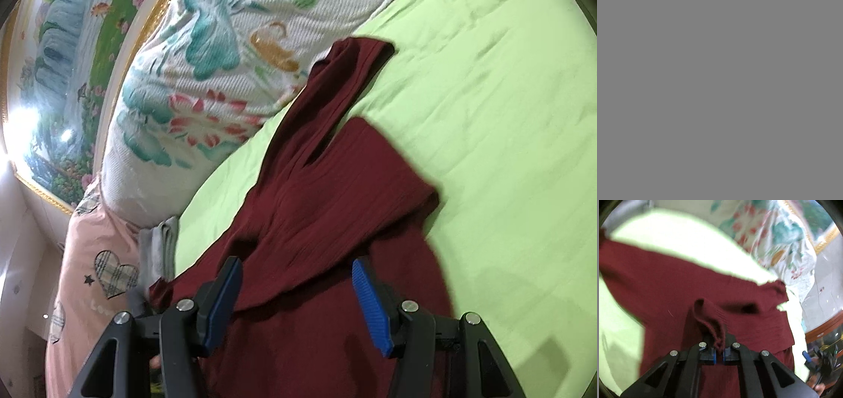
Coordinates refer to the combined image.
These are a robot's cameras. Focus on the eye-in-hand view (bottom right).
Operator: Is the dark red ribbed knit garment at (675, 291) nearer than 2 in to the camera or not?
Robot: No
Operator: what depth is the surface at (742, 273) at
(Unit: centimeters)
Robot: 29.3 cm
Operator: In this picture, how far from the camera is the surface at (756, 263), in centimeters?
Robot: 38.9 cm
